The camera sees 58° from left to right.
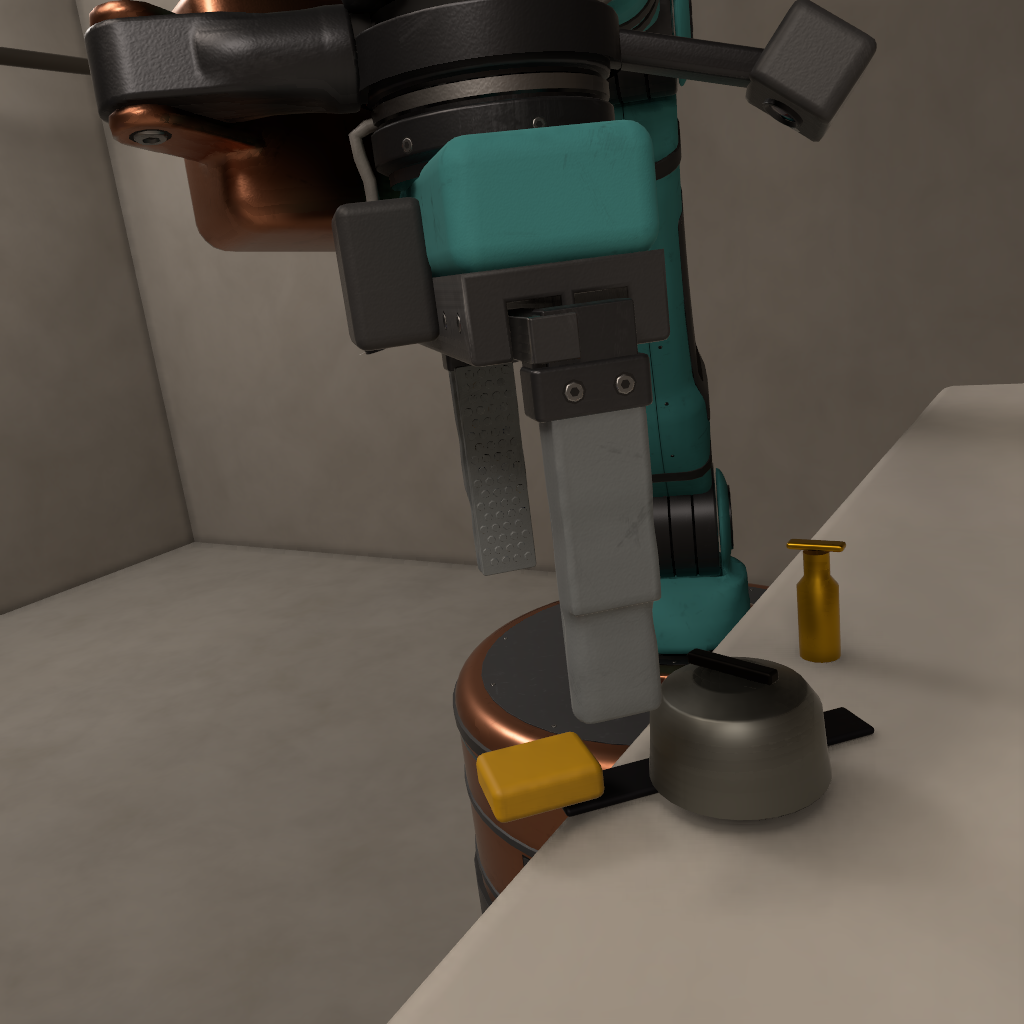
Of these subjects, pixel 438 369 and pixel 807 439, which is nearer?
pixel 807 439

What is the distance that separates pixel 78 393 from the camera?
3.489 meters

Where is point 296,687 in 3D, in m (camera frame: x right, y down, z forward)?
(-0.555, 0.452, 2.354)

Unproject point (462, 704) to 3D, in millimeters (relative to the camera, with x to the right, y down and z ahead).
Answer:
(-65, 252, 1195)

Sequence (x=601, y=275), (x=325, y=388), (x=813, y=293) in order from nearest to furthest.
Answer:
(x=601, y=275) < (x=813, y=293) < (x=325, y=388)

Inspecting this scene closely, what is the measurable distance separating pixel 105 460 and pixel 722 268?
8.183ft

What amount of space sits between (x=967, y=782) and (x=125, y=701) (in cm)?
245.3

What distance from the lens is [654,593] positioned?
204 mm

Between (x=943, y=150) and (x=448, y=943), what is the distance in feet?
6.418

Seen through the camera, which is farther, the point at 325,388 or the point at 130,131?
the point at 325,388

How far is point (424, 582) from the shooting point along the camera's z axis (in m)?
3.048

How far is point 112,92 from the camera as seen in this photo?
0.210 m

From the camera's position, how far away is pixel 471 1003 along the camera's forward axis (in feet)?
0.705

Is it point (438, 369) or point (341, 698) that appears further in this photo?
point (438, 369)

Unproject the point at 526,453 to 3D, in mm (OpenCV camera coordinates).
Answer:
(46, -187, 2917)

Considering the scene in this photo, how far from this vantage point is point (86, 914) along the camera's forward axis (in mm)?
1555

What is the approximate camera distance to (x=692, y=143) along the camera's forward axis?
2372 mm

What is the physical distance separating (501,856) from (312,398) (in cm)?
246.0

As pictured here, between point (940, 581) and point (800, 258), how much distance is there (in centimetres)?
206.7

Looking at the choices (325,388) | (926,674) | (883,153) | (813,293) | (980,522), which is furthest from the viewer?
(325,388)

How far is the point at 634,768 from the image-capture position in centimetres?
29.9

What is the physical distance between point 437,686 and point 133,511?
202.8 cm

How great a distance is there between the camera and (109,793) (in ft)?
6.376
